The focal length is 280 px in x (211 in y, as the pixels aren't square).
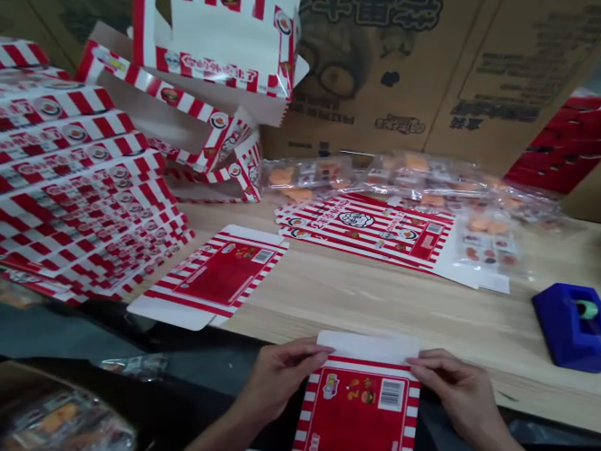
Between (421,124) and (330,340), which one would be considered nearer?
(330,340)

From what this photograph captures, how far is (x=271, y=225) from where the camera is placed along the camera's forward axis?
60.9 cm

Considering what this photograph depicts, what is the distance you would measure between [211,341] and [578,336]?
1.069 metres

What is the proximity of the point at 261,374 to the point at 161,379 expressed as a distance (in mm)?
955

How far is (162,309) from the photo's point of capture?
0.433m

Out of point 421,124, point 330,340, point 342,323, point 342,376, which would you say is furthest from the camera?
point 421,124

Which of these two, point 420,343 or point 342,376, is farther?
point 420,343

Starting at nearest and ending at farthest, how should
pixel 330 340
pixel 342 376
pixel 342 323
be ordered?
pixel 342 376 → pixel 330 340 → pixel 342 323

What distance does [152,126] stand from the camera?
0.650 m

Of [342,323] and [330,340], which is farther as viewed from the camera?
[342,323]

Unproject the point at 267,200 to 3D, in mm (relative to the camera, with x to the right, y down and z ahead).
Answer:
(-72, -72, 696)

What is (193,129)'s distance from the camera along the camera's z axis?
0.679 meters

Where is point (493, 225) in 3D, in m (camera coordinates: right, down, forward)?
(0.427, -0.001, 0.582)

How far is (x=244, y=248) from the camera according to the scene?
1.790 feet

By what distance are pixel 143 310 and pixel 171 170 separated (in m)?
0.344

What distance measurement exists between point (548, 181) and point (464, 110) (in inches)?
16.17

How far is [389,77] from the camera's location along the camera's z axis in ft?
2.039

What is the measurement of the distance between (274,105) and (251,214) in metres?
0.274

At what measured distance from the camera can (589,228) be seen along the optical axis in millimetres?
616

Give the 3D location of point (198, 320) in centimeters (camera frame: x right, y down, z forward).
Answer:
(-14.7, 18.5, 41.1)

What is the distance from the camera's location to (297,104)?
733 millimetres

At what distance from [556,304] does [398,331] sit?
24.6cm

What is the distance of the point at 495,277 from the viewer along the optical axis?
0.460 m
